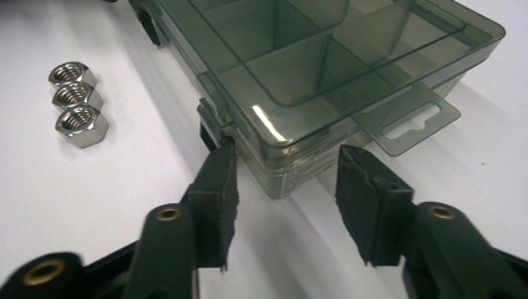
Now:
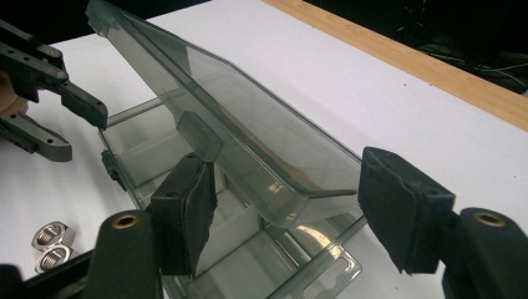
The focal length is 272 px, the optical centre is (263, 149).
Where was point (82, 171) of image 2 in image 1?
[105, 26]
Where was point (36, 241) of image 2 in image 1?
[54, 76]
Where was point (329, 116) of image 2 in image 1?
out of view
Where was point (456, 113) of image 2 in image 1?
out of view
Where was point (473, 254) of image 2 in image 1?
on the gripper
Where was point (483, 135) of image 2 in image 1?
out of view
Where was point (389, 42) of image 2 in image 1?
out of view
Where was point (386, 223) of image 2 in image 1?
on the gripper
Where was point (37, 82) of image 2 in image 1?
out of view
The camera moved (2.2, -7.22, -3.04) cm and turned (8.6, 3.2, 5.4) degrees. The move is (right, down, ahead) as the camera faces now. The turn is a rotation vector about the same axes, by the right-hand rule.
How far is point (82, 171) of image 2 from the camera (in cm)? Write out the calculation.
In image 1: (105, 26)
Lens distortion: small
With the camera's turn undone = (105, 26) rotated by (-8.6, -3.2, -5.4) degrees = (84, 84)
Disparity in y = 84 − 171 = -87 px
Pixels from centre = 84 − 149 = -65 px
Depth = (focal length × move down − pixels from centre × move ahead) ÷ disparity = (272 × (-7.22) − (-65) × (-3.04)) ÷ (-87) = (-1963.84 − 197.6) ÷ (-87) = -2161.44 ÷ (-87) = 24.8 cm
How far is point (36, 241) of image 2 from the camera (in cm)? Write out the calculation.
In image 1: (54, 76)
Lens distortion: small
With the camera's turn undone = (54, 76) rotated by (-8.6, -3.2, -5.4) degrees = (30, 137)
Disparity in y = 137 − 241 = -104 px
Pixels from centre = 137 − 149 = -12 px
Depth = (focal length × move down − pixels from centre × move ahead) ÷ disparity = (272 × (-7.22) − (-12) × (-3.04)) ÷ (-104) = (-1963.84 − 36.48) ÷ (-104) = -2000.32 ÷ (-104) = 19.2 cm
